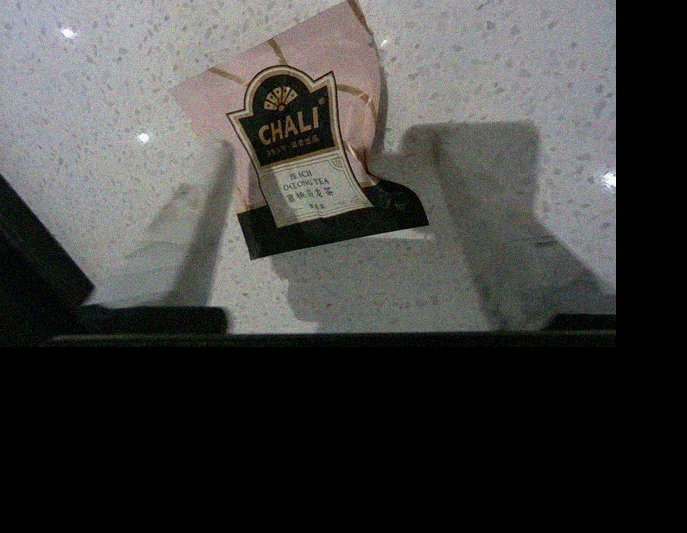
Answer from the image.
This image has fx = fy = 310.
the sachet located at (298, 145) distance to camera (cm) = 12.4
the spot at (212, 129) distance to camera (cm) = 14.0
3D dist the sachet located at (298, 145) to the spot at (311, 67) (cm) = 3.0
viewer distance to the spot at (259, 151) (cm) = 13.5
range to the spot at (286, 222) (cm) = 14.2
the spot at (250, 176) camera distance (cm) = 14.2
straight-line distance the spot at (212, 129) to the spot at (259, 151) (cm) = 2.5
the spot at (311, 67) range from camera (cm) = 11.4
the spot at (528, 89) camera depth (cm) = 10.5
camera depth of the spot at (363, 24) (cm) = 10.8
